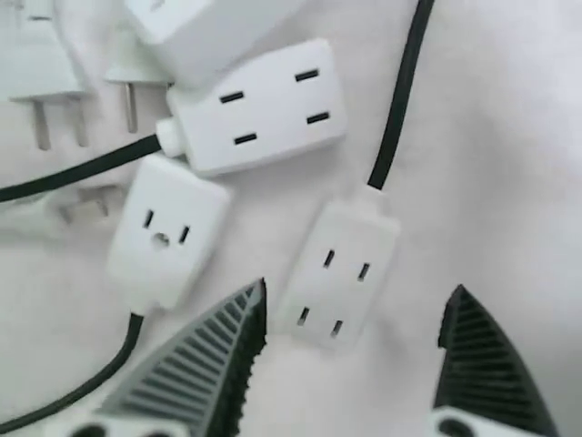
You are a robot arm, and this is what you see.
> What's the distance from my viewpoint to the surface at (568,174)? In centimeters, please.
14.9
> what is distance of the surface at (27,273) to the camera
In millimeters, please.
166
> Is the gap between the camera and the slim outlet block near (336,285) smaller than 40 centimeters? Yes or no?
Yes
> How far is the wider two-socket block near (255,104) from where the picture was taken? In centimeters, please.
12.7
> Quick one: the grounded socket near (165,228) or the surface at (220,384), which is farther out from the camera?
grounded socket near (165,228)
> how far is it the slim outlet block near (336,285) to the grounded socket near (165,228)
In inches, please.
2.6
